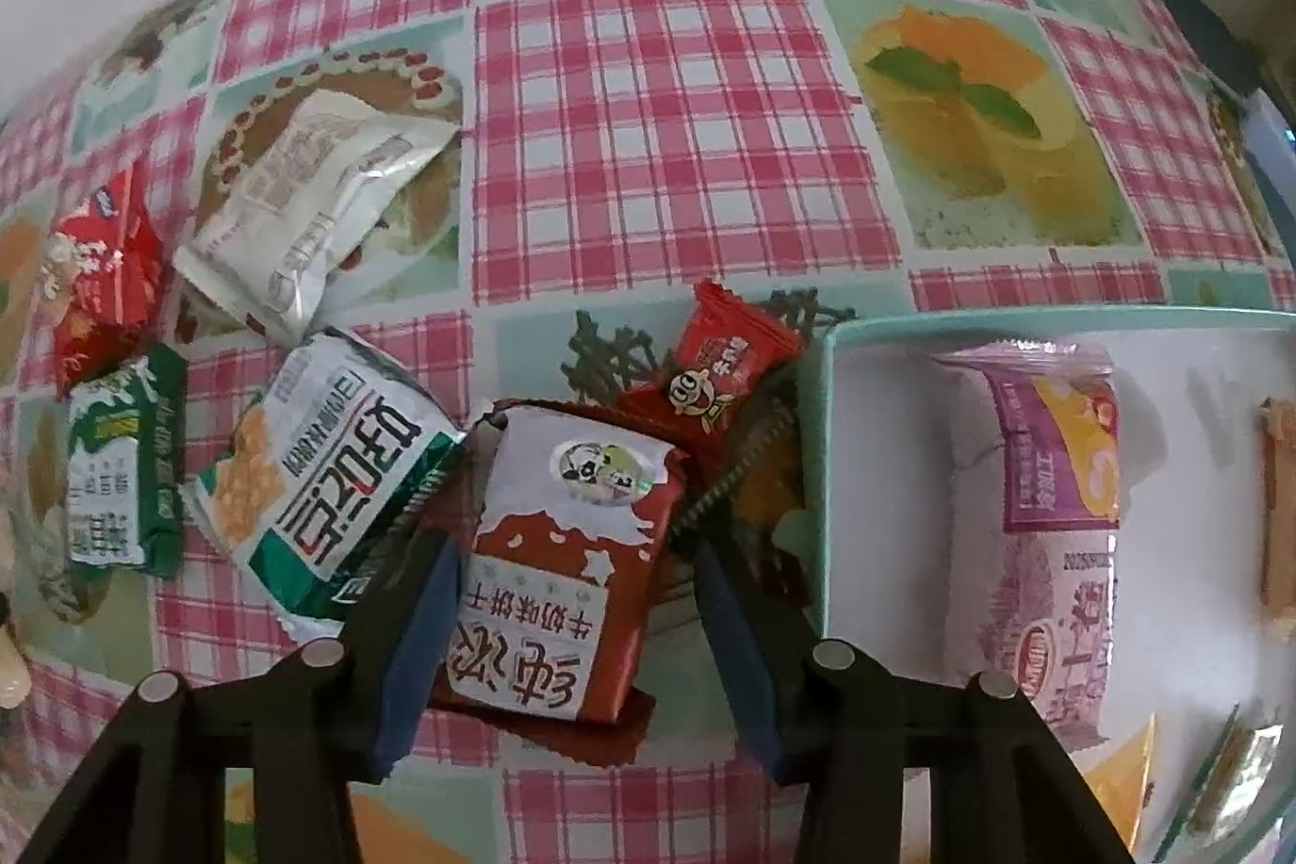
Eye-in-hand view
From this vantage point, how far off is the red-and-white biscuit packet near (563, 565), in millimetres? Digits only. 113
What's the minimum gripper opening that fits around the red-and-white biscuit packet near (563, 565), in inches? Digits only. 1.5
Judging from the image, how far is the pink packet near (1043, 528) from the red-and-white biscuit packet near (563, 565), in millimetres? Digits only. 101
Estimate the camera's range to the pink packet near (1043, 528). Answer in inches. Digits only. 3.4
